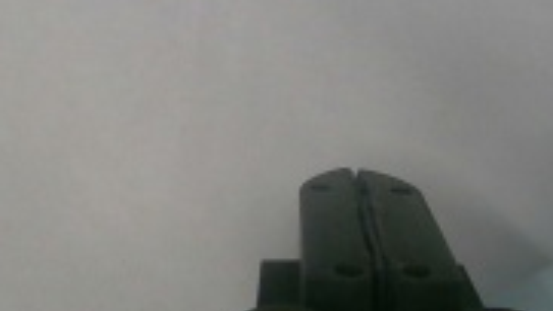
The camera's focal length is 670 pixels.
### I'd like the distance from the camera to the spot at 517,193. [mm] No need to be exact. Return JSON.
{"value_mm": 120}

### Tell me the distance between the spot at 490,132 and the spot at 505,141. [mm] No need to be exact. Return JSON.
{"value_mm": 3}

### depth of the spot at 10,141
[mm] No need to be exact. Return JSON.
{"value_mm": 142}

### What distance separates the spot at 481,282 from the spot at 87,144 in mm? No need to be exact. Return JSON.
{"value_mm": 82}

